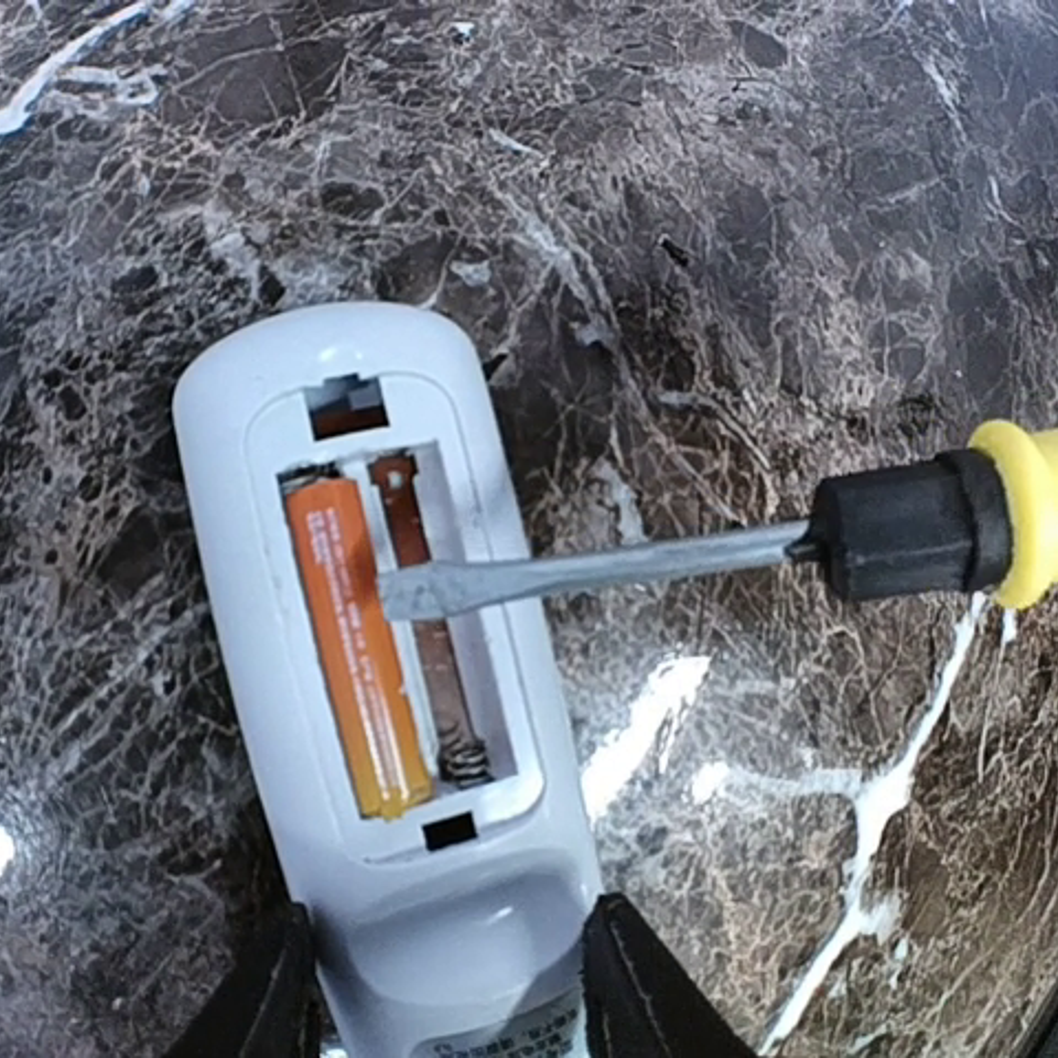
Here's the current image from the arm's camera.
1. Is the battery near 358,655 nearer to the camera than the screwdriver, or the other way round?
I'd say the screwdriver.
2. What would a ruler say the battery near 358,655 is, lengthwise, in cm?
4.4 centimeters.
